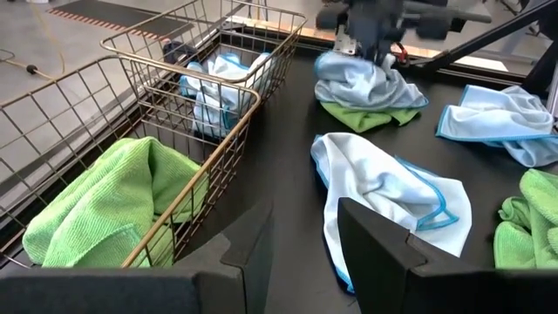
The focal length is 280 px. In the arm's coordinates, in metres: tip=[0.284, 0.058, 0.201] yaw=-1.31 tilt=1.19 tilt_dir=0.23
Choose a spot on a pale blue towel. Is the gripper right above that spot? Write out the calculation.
Pale blue towel: at (366, 83)
Spot straight below the gripper: below the image
Error right in the image ~ 0.141 m
Error up in the image ~ 0.367 m
Image right, in the arm's axes = (cos(yaw), sin(yaw)) = (cos(-1.31), sin(-1.31)) = (0.258, -0.966)
Image up, in the arm's axes = (-sin(yaw), cos(yaw)) = (0.966, 0.258)
Move = error right * image right + error up * image up = 0.141 * (0.258, -0.966) + 0.367 * (0.966, 0.258) = (0.391, -0.042) m
Target = tip + move = (0.284, 0.058) + (0.391, -0.042) = (0.675, 0.016) m
Length of the move = sqrt(0.391**2 + (-0.042)**2) = 0.393 m
Lined up (within 0.02 m)? 0.393 >= 0.02, so no
